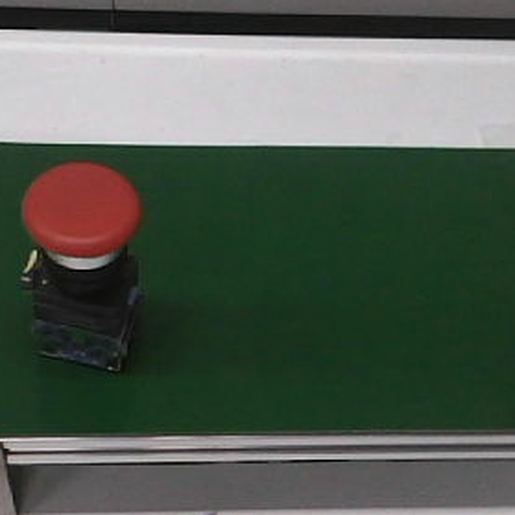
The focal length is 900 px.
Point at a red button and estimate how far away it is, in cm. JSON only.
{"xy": [80, 209], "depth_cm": 29.4}
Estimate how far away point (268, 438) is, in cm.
33.5
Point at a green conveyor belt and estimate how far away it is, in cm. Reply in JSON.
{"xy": [335, 288], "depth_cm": 37.2}
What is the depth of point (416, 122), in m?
0.53
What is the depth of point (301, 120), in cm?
52.1
